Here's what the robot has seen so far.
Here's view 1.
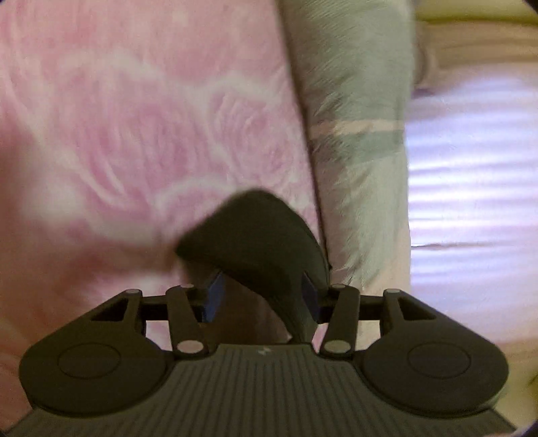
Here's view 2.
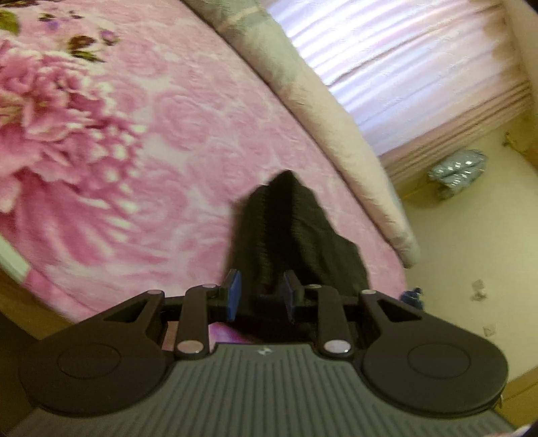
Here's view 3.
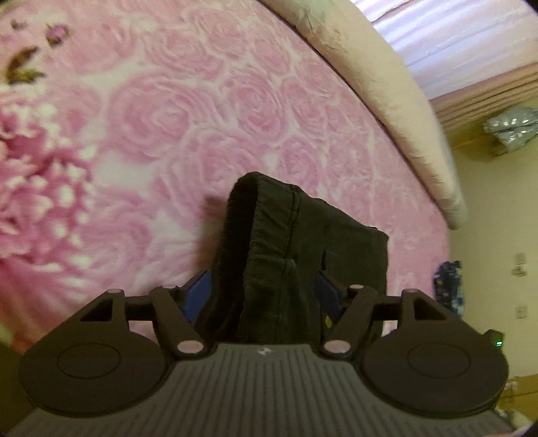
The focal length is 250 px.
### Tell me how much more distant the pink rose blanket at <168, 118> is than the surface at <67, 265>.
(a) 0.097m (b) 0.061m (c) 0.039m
(a)

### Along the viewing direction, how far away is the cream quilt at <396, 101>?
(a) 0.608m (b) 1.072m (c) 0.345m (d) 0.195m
(a)

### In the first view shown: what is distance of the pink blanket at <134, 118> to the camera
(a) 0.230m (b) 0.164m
(b)

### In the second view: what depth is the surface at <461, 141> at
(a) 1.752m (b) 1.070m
(a)

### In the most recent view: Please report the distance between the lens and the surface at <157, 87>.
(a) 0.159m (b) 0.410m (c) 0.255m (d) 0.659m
(c)

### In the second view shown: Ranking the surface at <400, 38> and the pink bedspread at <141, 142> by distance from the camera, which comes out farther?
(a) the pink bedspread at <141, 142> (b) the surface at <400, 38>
(b)

